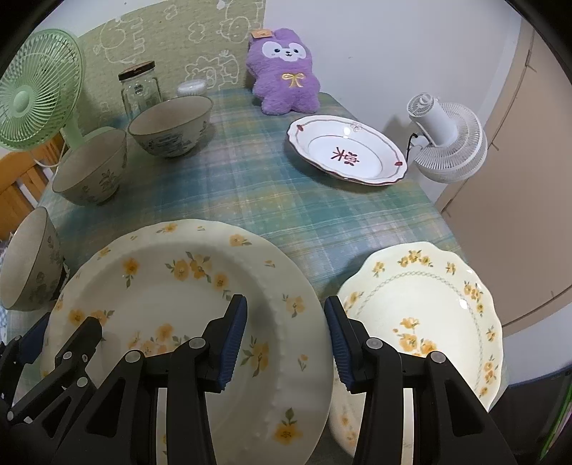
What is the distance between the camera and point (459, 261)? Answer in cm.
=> 17.7 cm
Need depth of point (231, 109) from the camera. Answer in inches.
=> 14.7 in
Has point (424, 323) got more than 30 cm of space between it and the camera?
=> no
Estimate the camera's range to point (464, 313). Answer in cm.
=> 16.8 cm
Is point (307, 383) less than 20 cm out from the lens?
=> yes
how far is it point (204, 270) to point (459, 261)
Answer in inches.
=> 9.5 in
